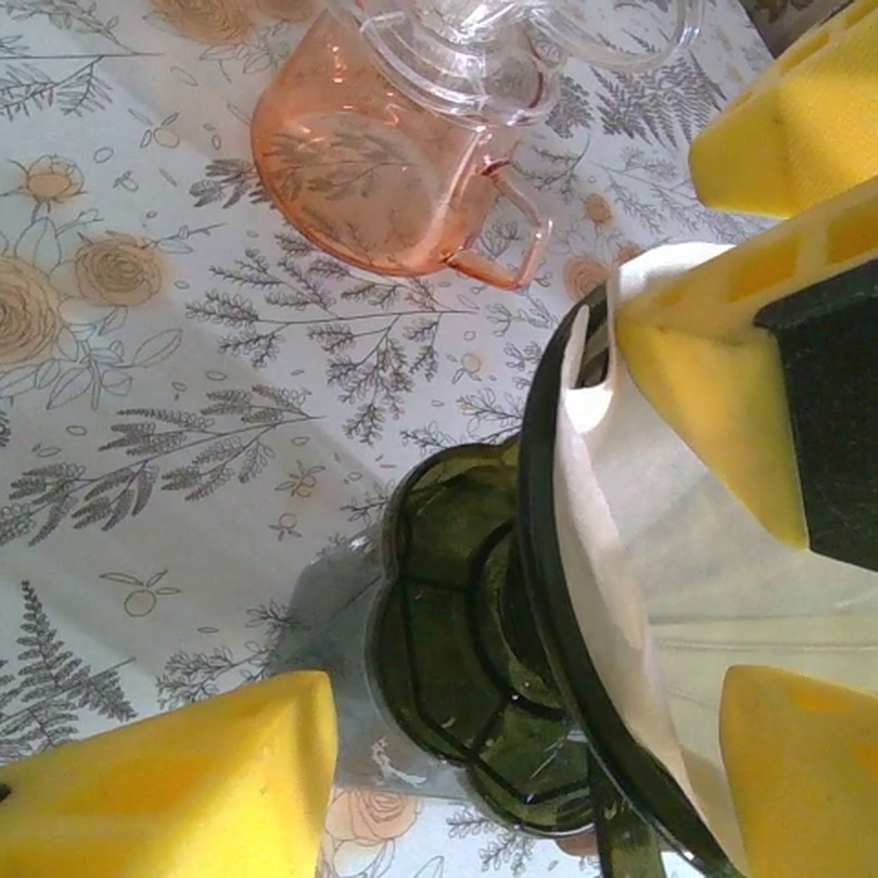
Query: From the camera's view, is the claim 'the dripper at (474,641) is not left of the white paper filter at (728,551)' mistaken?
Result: yes
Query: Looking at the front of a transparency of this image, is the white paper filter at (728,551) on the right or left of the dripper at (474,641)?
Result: right
